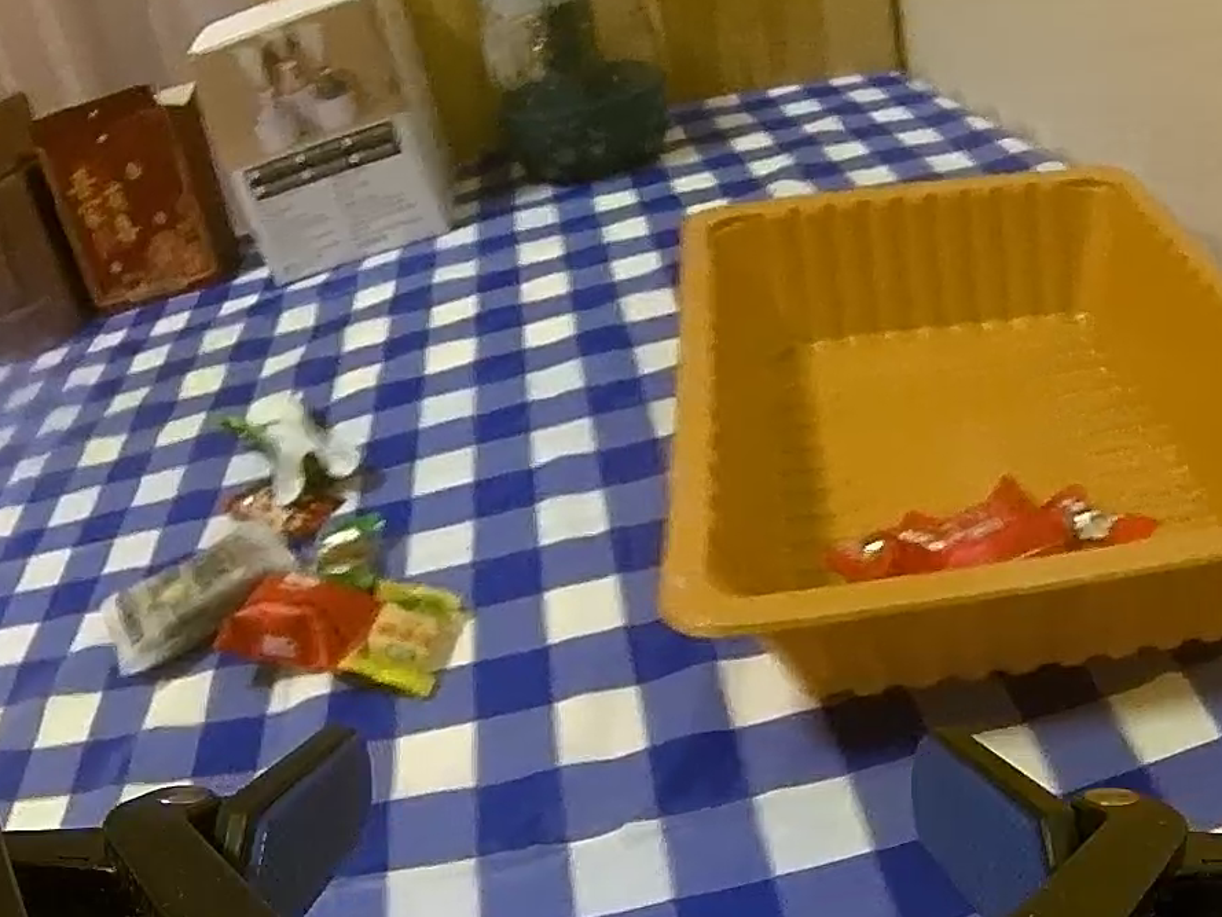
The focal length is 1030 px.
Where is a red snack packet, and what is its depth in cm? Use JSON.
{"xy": [297, 622], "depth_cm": 35.3}
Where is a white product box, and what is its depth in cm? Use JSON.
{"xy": [319, 118], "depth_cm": 62.4}
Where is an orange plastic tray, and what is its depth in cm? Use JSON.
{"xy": [901, 348], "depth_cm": 45.8}
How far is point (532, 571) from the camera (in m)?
0.39
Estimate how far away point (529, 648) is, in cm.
35.2
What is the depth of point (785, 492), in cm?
38.5
